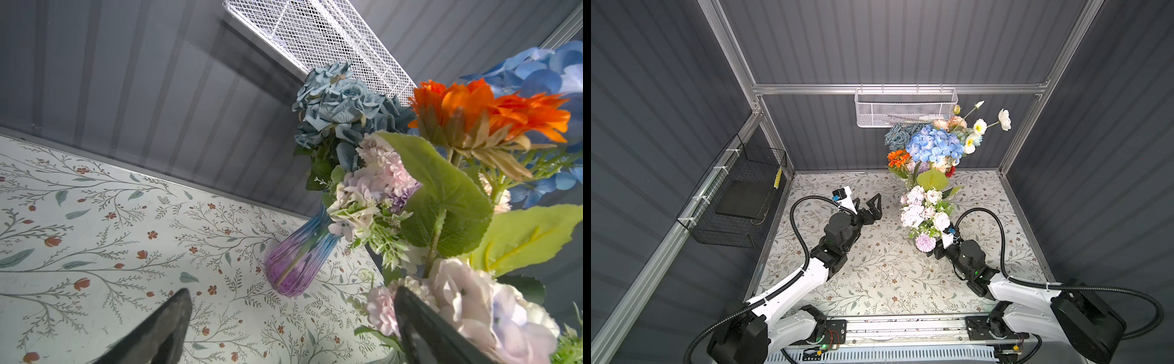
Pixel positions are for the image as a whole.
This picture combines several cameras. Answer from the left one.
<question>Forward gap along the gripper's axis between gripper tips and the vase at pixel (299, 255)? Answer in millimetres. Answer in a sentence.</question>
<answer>Along the tool axis, the vase at pixel (299, 255) sits beyond the tool tip by 237 mm.</answer>
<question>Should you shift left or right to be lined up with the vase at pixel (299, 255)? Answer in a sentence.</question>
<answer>The vase at pixel (299, 255) lies to the gripper's right.</answer>
